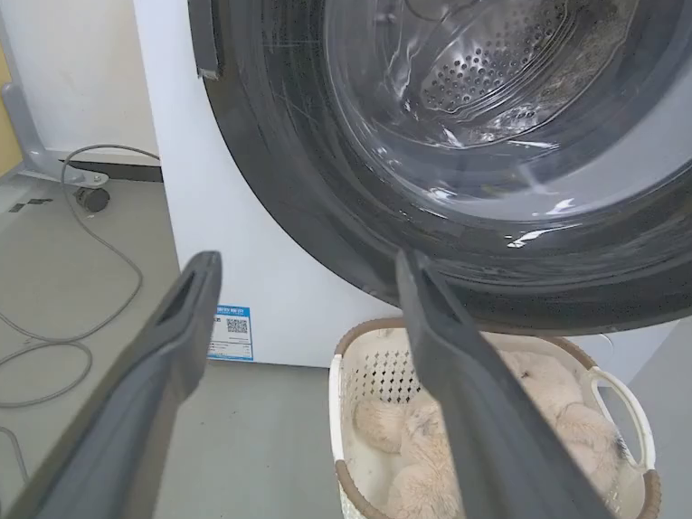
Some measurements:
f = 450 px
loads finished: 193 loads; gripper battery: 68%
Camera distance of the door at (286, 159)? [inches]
16 inches, roughly.
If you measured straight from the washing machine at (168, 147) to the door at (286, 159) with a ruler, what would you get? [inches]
Close to 5 inches.
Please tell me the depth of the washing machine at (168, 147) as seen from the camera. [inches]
It's 17 inches away.
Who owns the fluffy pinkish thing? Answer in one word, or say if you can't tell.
Unknown
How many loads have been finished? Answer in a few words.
193 loads
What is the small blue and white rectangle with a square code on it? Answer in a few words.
A sticker with a QR code
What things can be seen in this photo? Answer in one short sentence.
A front-loading machine, a basket with fluffy items in it, a grey cable, a caster wheel and two gripper fingers are in view.
